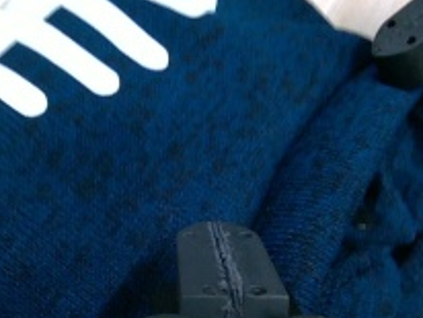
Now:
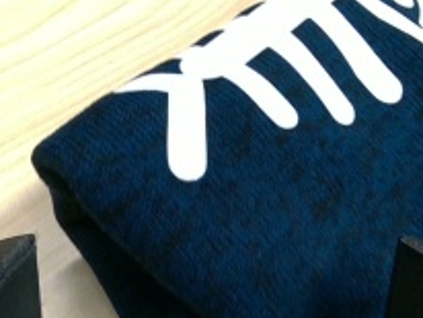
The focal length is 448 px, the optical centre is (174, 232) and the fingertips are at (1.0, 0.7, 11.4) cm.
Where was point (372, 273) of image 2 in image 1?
[154, 235]
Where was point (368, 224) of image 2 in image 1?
[145, 189]
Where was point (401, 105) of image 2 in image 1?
[169, 70]
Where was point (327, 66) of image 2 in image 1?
[85, 44]
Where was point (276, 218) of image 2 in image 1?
[33, 208]
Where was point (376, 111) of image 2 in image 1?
[145, 76]
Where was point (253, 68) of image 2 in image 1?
[1, 63]
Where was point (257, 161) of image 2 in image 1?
[6, 155]
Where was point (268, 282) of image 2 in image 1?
[27, 273]
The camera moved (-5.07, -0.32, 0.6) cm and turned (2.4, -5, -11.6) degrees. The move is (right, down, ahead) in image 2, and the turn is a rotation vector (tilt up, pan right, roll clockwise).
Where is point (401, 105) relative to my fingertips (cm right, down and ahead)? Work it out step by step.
Match in image 1: (169, 70)
Lens distortion: small
Without the rotation = (169, 70) rotated by (-2.4, 5, 11.6) degrees = (238, 96)
Disparity in x = 238 - 401 = -163 px
Pixels from centre = 238 - 174 = 64 px
Depth = (focal length * move right - pixels from centre * move ahead) / disparity = (448 * (-5.07) - 64 * 0.6) / (-163) = (-2271.36 - 38.4) / (-163) = -2309.76 / (-163) = 14.2 cm
Right of the camera = (x - centre x) * depth / focal length = (401 - 174) * 14.2 / 448 = 7.2 cm
Down from the camera = (y - centre y) * depth / focal length = (105 - 232) * 14.2 / 448 = -4.0 cm
From the fingertips = (right, down, depth) - fingertips = (7.2, -4.0, 14.2) - (1.0, 0.7, 11.4) = (6.2, -4.7, 2.8) cm
Between the fingers? no
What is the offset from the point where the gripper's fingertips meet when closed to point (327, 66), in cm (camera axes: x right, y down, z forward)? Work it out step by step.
Match in image 1: (85, 44)
Lens distortion: small
Without the rotation = (85, 44) rotated by (-2.4, 5, 11.6) degrees = (162, 58)
Disparity in x = 162 - 327 = -165 px
Pixels from centre = 162 - 174 = -12 px
Depth = (focal length * move right - pixels from centre * move ahead) / disparity = (448 * (-5.07) - (-12) * 0.6) / (-165) = (-2271.36 - (-7.2)) / (-165) = -2264.16 / (-165) = 13.7 cm
Right of the camera = (x - centre x) * depth / focal length = (327 - 174) * 13.7 / 448 = 4.7 cm
Down from the camera = (y - centre y) * depth / focal length = (66 - 232) * 13.7 / 448 = -5.1 cm
From the fingertips = (right, down, depth) - fingertips = (4.7, -5.1, 13.7) - (1.0, 0.7, 11.4) = (3.7, -5.8, 2.3) cm
Between the fingers? no
